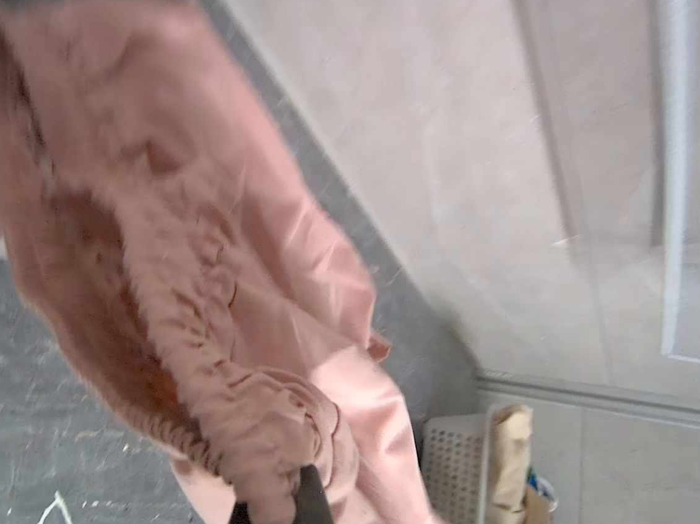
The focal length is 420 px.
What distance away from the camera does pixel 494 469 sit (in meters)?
0.588

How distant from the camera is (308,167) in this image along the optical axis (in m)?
0.448

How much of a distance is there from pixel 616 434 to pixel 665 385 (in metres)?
0.134

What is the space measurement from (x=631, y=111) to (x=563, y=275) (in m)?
0.248

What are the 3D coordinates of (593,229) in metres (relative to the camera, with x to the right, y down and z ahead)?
(0.261, -0.034, 0.513)

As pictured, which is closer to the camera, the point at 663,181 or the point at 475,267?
the point at 663,181

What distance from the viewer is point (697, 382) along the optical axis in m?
0.730

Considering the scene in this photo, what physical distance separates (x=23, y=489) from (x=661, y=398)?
3.060ft

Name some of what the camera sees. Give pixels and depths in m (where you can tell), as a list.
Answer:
- pink shorts [151, 215]
- basket [453, 460]: 0.634 m

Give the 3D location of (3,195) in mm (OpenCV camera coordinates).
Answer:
(-181, -33, 189)

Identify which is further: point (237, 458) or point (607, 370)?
point (607, 370)

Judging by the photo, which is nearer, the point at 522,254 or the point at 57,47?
the point at 57,47

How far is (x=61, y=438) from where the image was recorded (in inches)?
8.97

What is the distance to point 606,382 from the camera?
0.818m

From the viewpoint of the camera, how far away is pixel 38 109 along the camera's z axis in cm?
20.4

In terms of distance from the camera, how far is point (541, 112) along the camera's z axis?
0.408 metres

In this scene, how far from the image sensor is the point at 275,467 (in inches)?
3.29

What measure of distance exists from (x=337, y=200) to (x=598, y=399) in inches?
26.43
